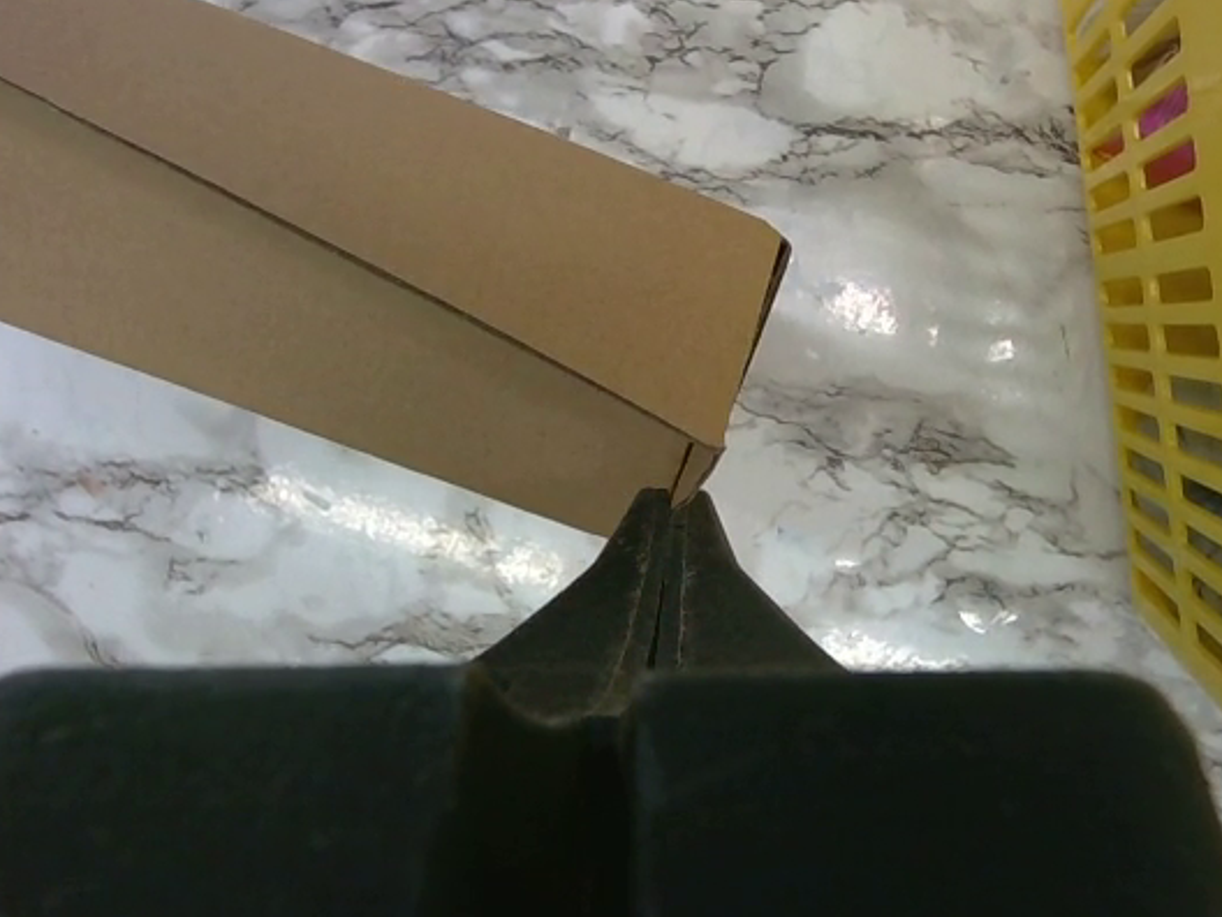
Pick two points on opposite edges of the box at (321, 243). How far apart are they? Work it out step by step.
Actual size ~ 6.8 cm
Endpoints: (261, 413), (383, 73)
Size in the image = sqrt((383 - 261)**2 + (413 - 73)**2) = 361 px
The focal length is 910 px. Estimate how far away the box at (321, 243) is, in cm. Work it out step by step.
Distance = focal length * actual size / size in the image = 910 * 6.8 / 361 = 17.1 cm
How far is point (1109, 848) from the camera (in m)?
0.03
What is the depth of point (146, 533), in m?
0.35
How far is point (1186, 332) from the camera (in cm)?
25.6
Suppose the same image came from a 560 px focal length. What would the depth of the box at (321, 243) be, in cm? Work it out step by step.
Distance = focal length * actual size / size in the image = 560 * 6.8 / 361 = 10.5 cm
